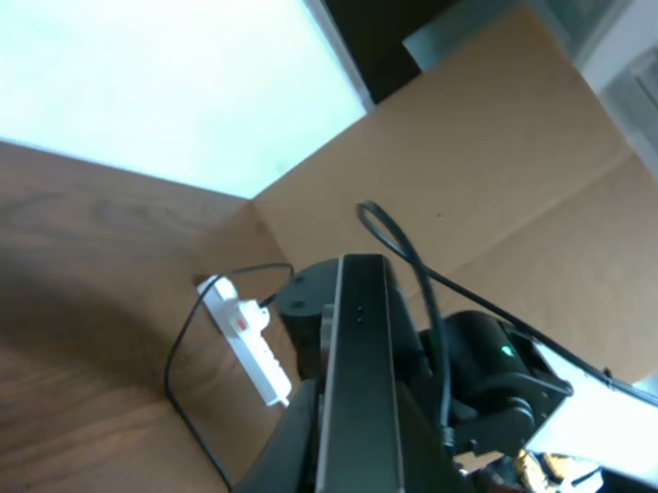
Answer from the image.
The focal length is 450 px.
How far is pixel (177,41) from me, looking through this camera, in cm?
52.9

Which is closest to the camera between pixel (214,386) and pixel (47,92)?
pixel (47,92)

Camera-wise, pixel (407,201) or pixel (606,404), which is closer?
pixel (606,404)

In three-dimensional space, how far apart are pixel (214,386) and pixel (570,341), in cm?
75.9

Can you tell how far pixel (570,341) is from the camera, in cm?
92.6

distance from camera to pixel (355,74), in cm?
86.2

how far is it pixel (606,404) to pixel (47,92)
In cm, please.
58.5

